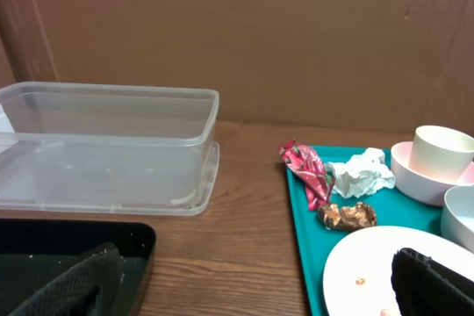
To reach the teal tray seen at [400, 211] from the image centre, should the gripper move towards or away from the image's right edge? -> towards
Which half of the frame is the better place to drop a tool that must not touch the part of the plate seen at [361, 255], left or right? -> left
Which edge of the image, right or left, is the red wrapper closer to than the gripper is? -> right
Where, left or right, would the white napkin seen at [363, 175] be in a left-right mirrored copy of the picture? -> left
If grasping right here misses the red wrapper, should the retry be further to the right or left in the camera view? -> right
